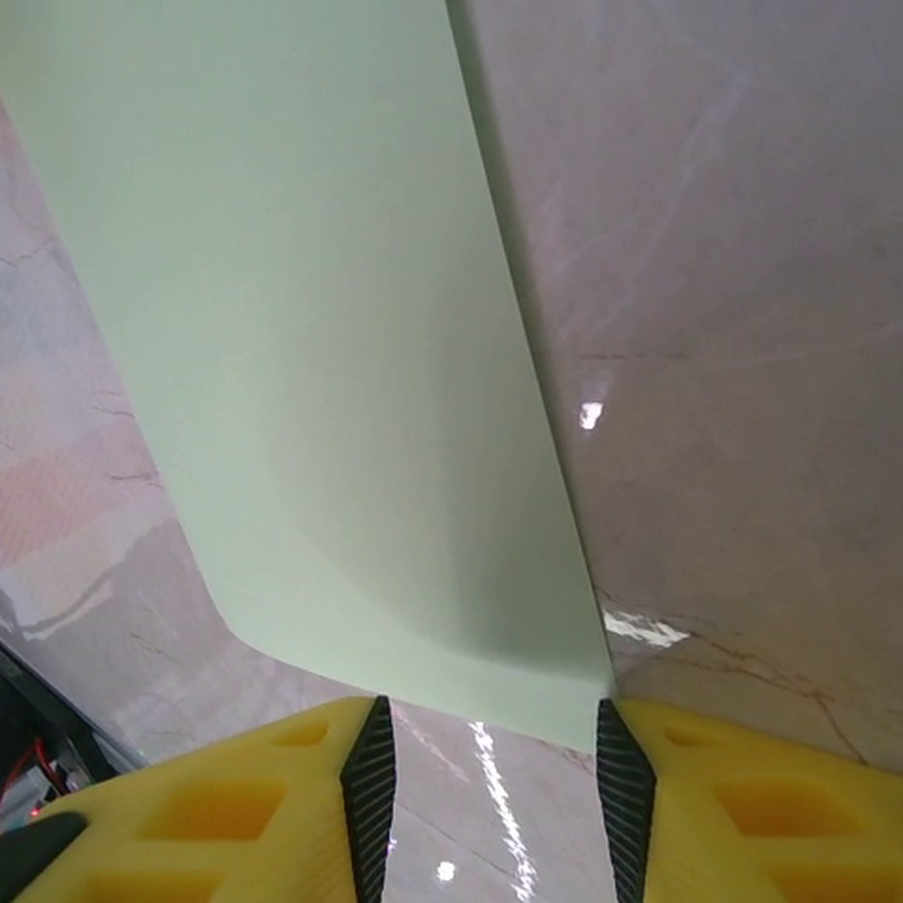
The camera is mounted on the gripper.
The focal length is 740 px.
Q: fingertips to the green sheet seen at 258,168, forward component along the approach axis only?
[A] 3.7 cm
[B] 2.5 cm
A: [B]
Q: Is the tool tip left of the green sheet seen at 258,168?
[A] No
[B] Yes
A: [A]
